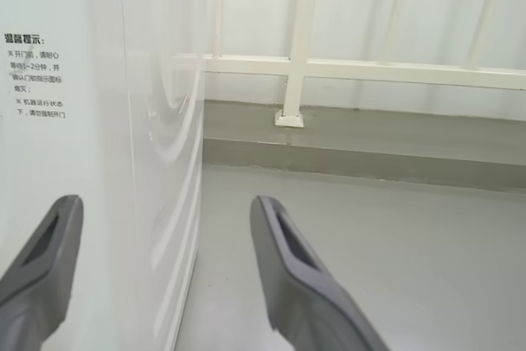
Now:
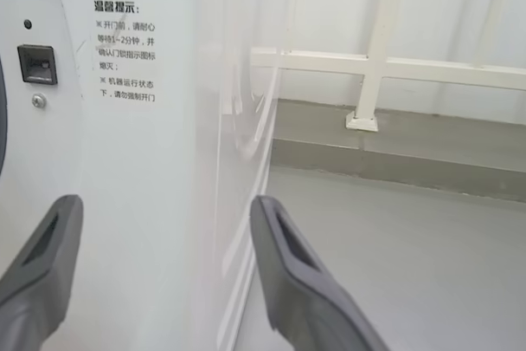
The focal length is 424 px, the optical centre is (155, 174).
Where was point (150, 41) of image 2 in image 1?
[55, 67]
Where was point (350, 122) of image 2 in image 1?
[279, 120]
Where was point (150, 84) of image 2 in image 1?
[59, 103]
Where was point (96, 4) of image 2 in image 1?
[6, 37]
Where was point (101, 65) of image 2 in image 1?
[16, 88]
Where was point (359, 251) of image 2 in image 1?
hidden
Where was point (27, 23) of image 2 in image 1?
out of view
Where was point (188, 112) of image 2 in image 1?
[94, 125]
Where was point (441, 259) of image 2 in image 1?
[362, 240]
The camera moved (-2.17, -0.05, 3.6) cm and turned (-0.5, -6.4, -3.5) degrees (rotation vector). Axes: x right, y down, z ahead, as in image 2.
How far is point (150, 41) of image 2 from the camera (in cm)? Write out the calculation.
Match in image 1: (55, 67)
Lens distortion: small
Corrected for the turn = (55, 67) rotated by (0.5, 6.4, 3.5) degrees = (110, 61)
Parallax in x = 110 - 150 = -40 px
Pixels from centre = 110 - 155 = -45 px
Depth = (focal length · move right - pixels from centre · move ahead) / parallax = (424 · (-2.17) - (-45) · 3.6) / (-40) = (-920.08 - (-162)) / (-40) = -758.08 / (-40) = 19.0 cm
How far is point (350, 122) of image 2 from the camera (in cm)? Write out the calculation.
Match in image 1: (279, 120)
Lens distortion: small
Corrected for the turn = (279, 120) rotated by (0.5, 6.4, 3.5) degrees = (336, 123)
Parallax in x = 336 - 350 = -14 px
Pixels from centre = 336 - 155 = 181 px
Depth = (focal length · move right - pixels from centre · move ahead) / parallax = (424 · (-2.17) - 181 · 3.6) / (-14) = (-920.08 - 651.6) / (-14) = -1571.68 / (-14) = 112.3 cm
